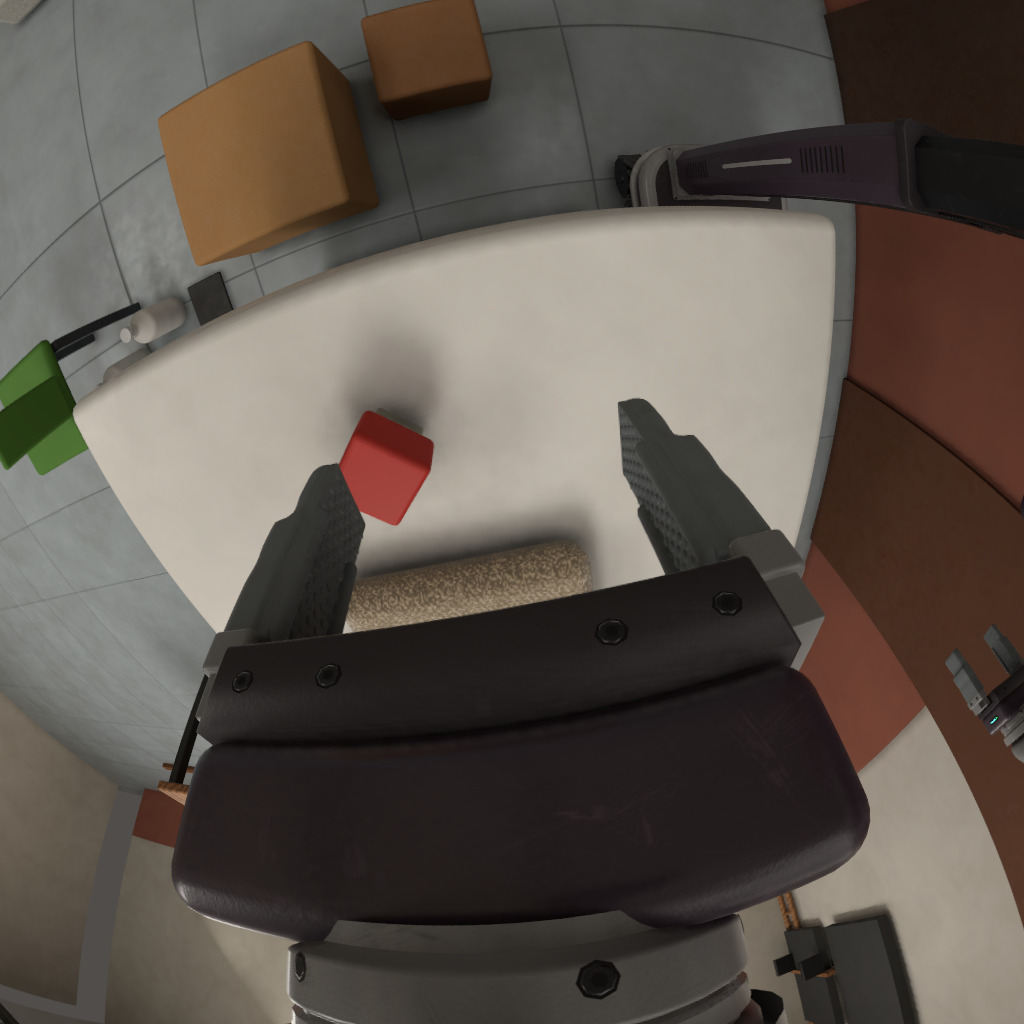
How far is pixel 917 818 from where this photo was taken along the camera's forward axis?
1.019m

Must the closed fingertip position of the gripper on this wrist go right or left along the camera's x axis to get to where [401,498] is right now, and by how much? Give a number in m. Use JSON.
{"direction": "left", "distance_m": 0.063}

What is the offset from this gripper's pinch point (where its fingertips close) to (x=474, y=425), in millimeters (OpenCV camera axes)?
(-19, -50, 190)

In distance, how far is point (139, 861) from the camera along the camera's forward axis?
2846 millimetres

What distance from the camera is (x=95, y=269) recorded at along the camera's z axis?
874 millimetres

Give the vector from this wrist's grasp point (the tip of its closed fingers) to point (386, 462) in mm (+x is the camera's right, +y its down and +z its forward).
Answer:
(-69, -15, 125)

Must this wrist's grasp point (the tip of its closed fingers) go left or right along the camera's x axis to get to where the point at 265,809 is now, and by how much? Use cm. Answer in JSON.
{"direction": "left", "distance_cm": 2.3}

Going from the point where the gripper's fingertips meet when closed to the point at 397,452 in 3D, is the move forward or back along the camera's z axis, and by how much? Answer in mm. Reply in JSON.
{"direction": "forward", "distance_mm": 124}

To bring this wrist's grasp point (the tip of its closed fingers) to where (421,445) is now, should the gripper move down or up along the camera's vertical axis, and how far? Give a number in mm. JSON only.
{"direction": "up", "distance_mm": 29}

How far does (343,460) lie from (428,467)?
55 millimetres

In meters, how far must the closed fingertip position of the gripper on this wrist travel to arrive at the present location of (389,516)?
0.167

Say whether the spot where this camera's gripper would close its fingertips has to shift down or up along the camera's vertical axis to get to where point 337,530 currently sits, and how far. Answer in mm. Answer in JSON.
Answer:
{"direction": "down", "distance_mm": 22}

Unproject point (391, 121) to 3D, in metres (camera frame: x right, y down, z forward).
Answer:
(-0.308, -0.997, 0.828)

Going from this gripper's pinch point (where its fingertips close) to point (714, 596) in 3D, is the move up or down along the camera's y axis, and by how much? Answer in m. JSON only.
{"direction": "down", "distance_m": 0.028}

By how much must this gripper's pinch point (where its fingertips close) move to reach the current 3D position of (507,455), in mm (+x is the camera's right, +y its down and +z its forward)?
(6, -29, 208)

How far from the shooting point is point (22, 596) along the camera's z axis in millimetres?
1660

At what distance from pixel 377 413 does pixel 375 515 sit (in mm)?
76

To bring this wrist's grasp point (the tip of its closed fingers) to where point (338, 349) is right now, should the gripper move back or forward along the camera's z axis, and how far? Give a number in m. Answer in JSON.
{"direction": "forward", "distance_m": 0.144}

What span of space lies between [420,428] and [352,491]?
3.05 inches

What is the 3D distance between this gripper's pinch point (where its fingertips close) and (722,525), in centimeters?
8.7
